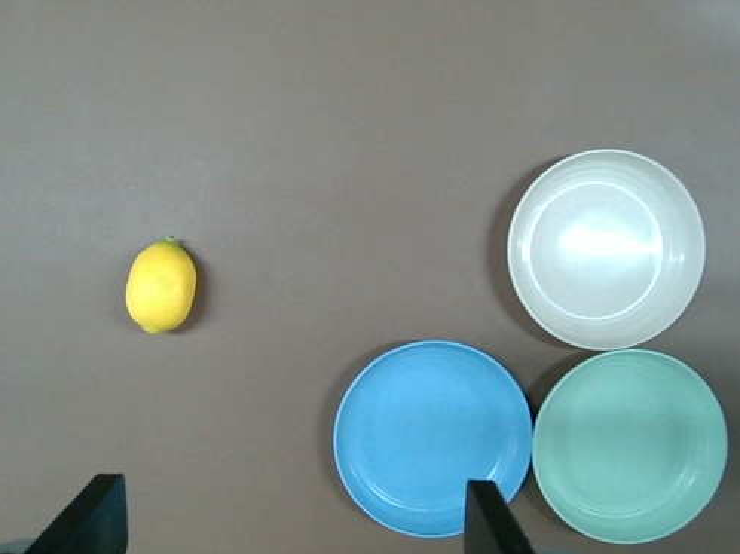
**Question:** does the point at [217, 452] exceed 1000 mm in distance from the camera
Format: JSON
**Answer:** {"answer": false}

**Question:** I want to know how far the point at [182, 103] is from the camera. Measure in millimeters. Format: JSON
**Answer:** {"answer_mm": 571}

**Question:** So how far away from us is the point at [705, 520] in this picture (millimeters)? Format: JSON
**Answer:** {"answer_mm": 619}

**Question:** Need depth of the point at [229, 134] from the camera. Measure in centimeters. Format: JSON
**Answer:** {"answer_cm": 57.6}

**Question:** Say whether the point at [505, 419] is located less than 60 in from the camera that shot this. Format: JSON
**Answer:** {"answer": true}

